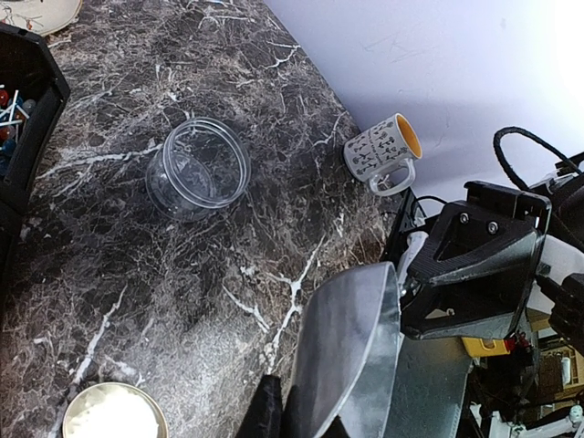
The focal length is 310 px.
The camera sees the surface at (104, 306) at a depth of 216 mm.
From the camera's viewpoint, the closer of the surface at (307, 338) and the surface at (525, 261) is the surface at (307, 338).
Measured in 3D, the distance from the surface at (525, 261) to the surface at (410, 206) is 566 mm.
